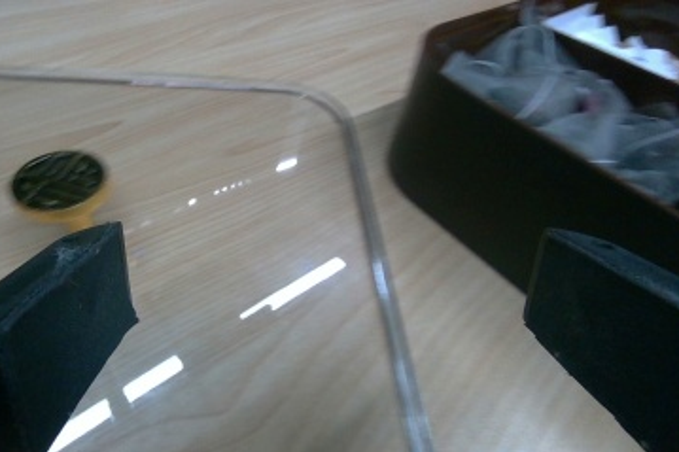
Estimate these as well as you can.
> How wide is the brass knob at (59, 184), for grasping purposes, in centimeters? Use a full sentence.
The breadth of the brass knob at (59, 184) is about 3.2 cm.
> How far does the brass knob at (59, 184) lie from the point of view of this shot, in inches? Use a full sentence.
The depth of the brass knob at (59, 184) is 5.7 in.
